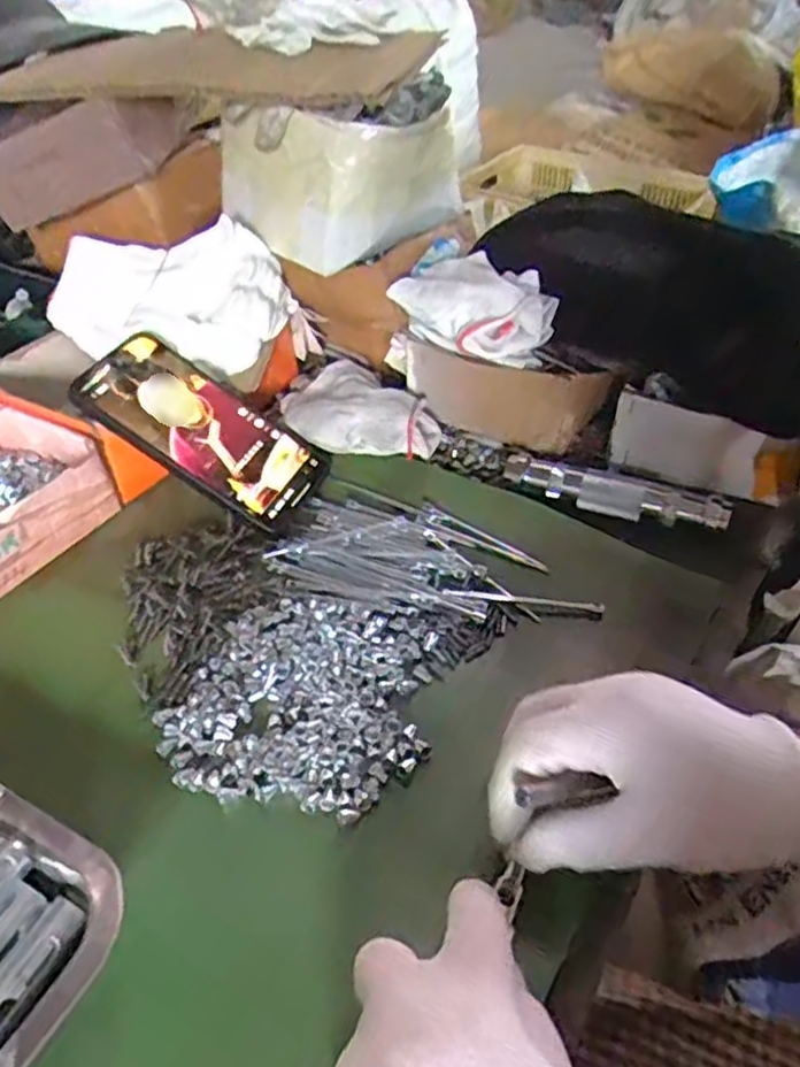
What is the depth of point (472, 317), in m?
0.487
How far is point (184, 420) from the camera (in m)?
0.486
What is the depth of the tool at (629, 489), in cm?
48.9
